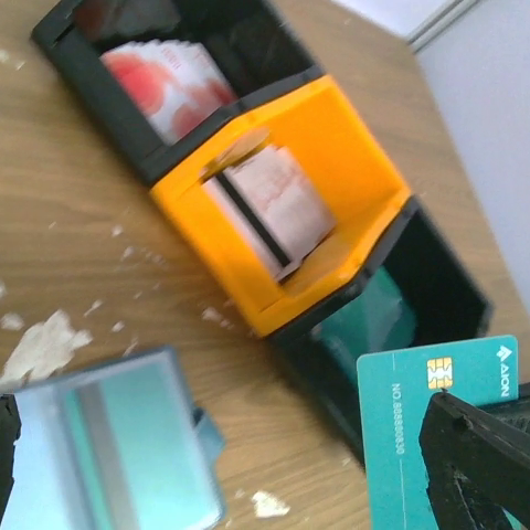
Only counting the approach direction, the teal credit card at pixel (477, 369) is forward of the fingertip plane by 1.8 inches.
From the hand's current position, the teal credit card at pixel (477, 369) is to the right.
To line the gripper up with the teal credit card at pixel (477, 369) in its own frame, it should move 3.5 inches right and 0.9 inches down.
